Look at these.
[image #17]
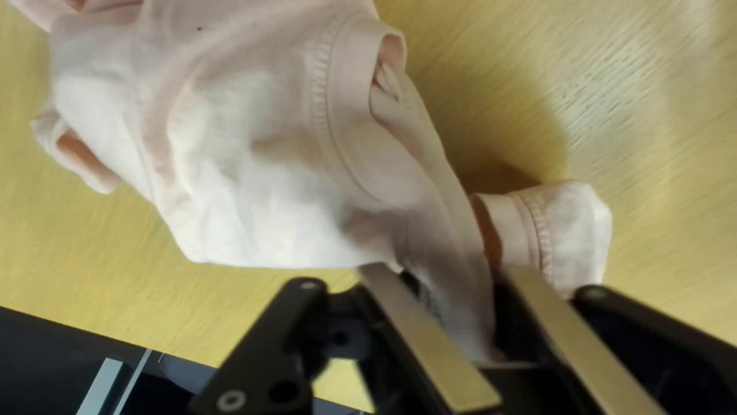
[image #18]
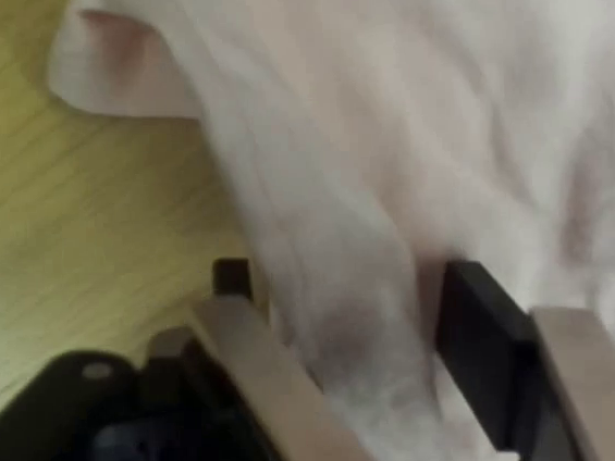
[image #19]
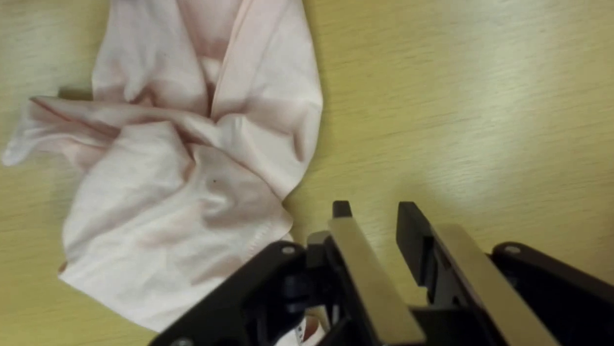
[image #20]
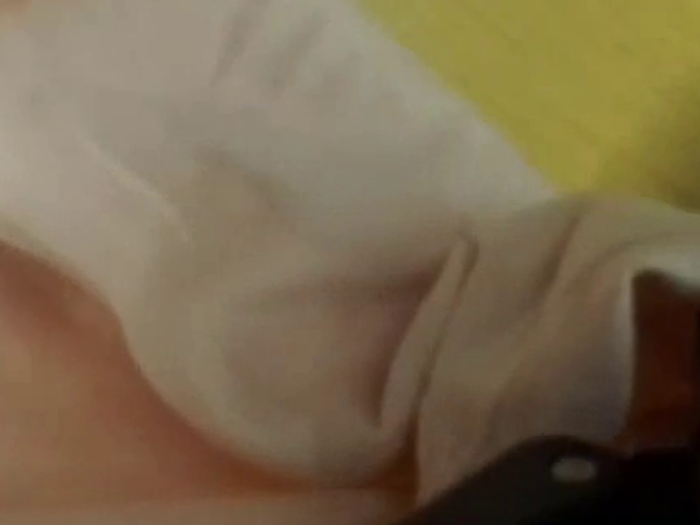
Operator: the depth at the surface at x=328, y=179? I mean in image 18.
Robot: 15.3 centimeters.
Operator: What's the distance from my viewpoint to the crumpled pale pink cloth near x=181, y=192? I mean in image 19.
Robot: 23.1 centimeters.
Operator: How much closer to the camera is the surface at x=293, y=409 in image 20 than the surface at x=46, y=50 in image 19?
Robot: 4.7 centimeters.
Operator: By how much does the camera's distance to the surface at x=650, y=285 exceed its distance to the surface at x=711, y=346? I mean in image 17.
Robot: 22.0 centimeters.
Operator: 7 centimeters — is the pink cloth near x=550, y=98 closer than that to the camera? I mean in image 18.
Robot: No.
